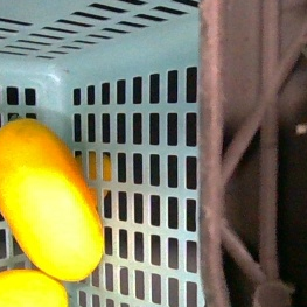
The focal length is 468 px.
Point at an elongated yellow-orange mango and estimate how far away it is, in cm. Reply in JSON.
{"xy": [46, 196], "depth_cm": 28.7}
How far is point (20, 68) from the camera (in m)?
0.32
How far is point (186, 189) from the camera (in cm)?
27.6
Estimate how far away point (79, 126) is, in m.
0.34
